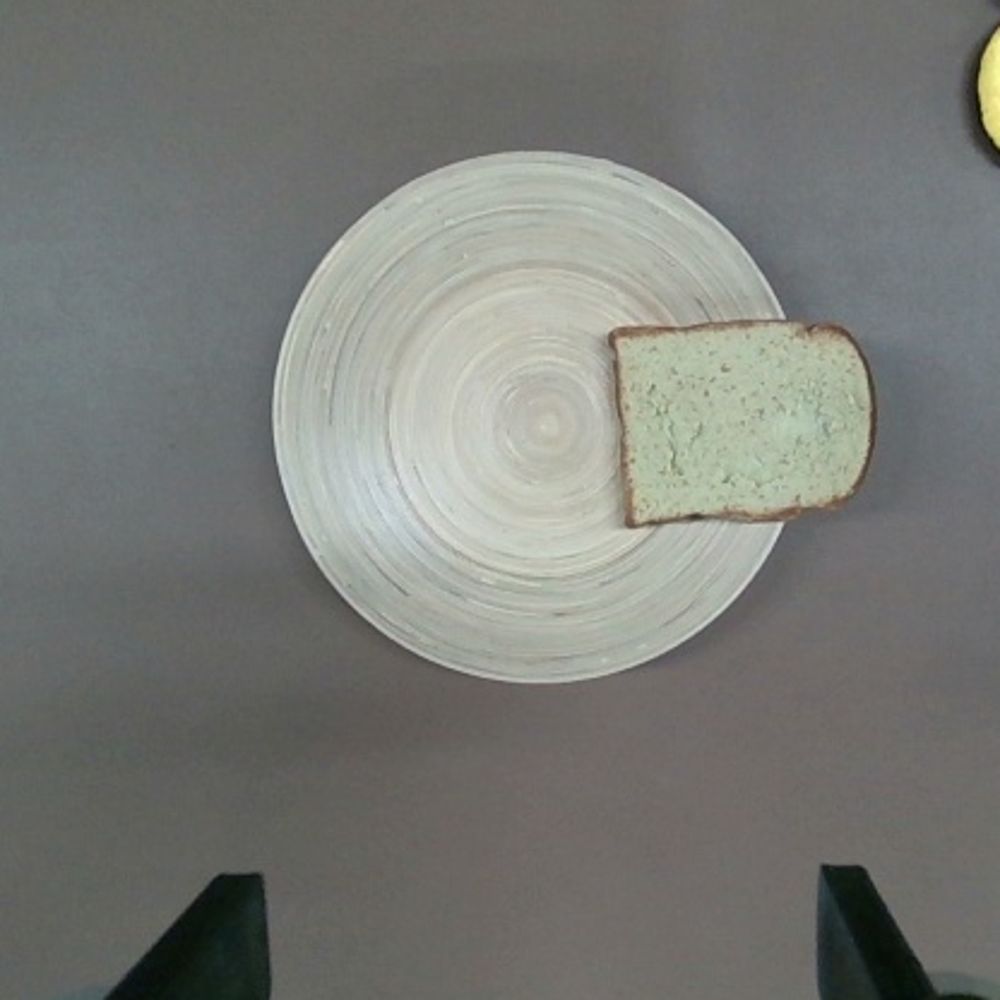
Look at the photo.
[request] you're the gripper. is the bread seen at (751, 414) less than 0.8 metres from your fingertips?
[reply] yes
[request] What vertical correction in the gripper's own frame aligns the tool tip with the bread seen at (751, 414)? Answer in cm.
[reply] up: 9.7
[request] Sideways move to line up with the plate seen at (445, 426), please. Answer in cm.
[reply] left: 8.6
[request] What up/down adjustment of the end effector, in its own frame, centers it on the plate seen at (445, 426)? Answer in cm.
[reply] up: 9.2
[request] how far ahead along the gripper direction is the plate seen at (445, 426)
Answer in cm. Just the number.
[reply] 40.3
